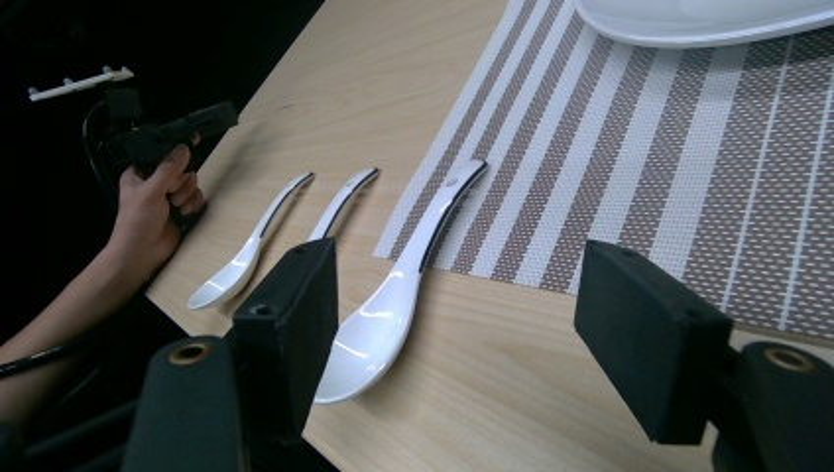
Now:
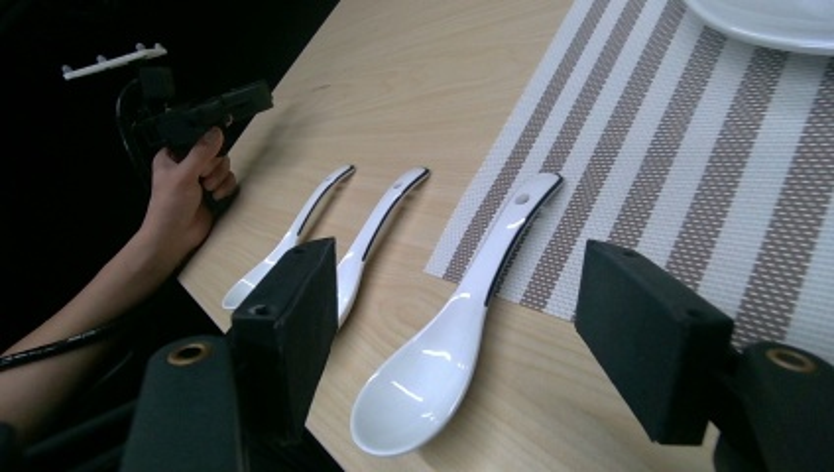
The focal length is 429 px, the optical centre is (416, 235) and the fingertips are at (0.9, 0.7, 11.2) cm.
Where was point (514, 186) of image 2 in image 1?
[449, 174]
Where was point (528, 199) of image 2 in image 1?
[456, 182]
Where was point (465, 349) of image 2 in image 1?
[402, 311]
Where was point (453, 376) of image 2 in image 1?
[392, 336]
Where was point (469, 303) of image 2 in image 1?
[405, 273]
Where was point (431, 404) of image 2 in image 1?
[374, 359]
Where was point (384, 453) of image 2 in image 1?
[329, 400]
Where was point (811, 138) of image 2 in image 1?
[665, 123]
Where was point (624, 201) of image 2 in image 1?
[534, 179]
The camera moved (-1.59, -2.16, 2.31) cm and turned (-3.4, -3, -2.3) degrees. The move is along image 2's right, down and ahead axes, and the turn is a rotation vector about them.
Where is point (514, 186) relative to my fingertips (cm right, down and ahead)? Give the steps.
Same point in image 1: (449, 174)
Lens distortion: small
Corrected for the turn = (449, 174) rotated by (3.4, 3, 2.3) degrees = (475, 149)
Disparity in x = 475 - 514 = -39 px
Pixels from centre = 475 - 416 = 59 px
Depth = (focal length * move right - pixels from centre * move ahead) / disparity = (429 * (-1.59) - 59 * 2.31) / (-39) = (-682.11 - 136.29) / (-39) = -818.4 / (-39) = 21.0 cm
Right of the camera = (x - centre x) * depth / focal length = (514 - 416) * 21.0 / 429 = 4.8 cm
Down from the camera = (y - centre y) * depth / focal length = (186 - 235) * 21.0 / 429 = -2.4 cm
Offset = (right, down, depth) - fingertips = (4.8, -2.4, 21.0) - (0.9, 0.7, 11.2) = (3.9, -3.1, 9.8) cm
Between the fingers? no
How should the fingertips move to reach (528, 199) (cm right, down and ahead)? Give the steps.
Same point in image 1: (456, 182)
Lens distortion: small
Corrected for the turn = (456, 182) rotated by (3.4, 3, 2.3) degrees = (482, 158)
Disparity in x = 482 - 528 = -46 px
Pixels from centre = 482 - 416 = 66 px
Depth = (focal length * move right - pixels from centre * move ahead) / disparity = (429 * (-1.59) - 66 * 2.31) / (-46) = (-682.11 - 152.46) / (-46) = -834.57 / (-46) = 18.1 cm
Right of the camera = (x - centre x) * depth / focal length = (528 - 416) * 18.1 / 429 = 4.7 cm
Down from the camera = (y - centre y) * depth / focal length = (199 - 235) * 18.1 / 429 = -1.5 cm
Offset = (right, down, depth) - fingertips = (4.7, -1.5, 18.1) - (0.9, 0.7, 11.2) = (3.8, -2.2, 6.9) cm
Between the fingers? no
